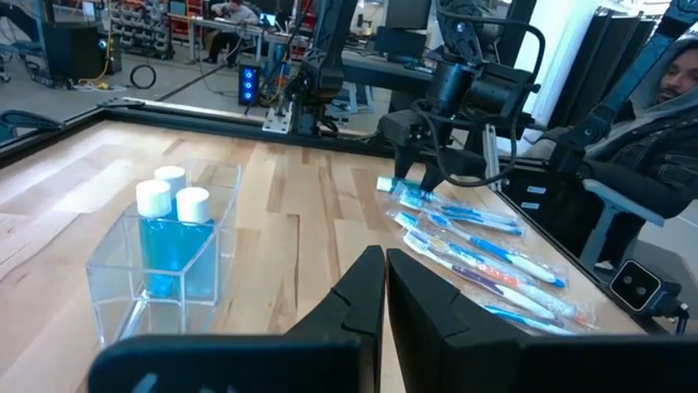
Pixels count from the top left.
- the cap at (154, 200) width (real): 2.4 centimeters.
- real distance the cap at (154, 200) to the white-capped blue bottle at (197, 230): 3.8 centimeters.
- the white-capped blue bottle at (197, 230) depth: 26.6 centimeters.
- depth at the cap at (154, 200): 25.9 centimeters.
